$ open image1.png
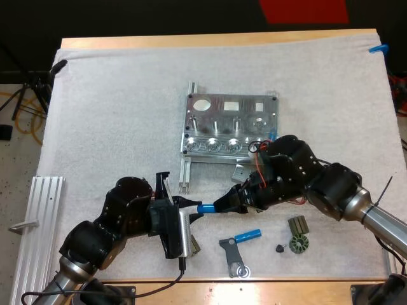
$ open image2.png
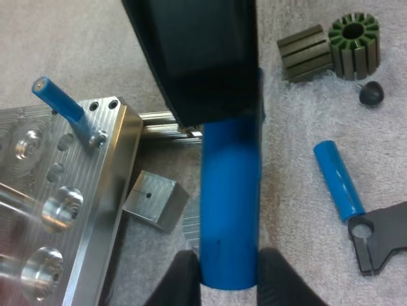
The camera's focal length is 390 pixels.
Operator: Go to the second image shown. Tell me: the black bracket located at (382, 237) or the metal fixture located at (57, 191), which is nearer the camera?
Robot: The black bracket is closer.
